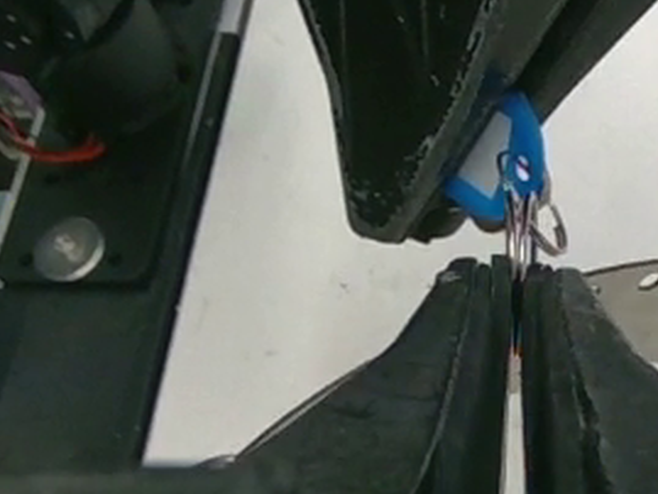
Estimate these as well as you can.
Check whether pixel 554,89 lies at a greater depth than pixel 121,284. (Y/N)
N

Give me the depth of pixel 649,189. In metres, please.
Around 0.431 m.

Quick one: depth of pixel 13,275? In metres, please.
Pixel 13,275 sits about 0.485 m away.

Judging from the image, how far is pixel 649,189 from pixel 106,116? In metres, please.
Around 0.238 m.

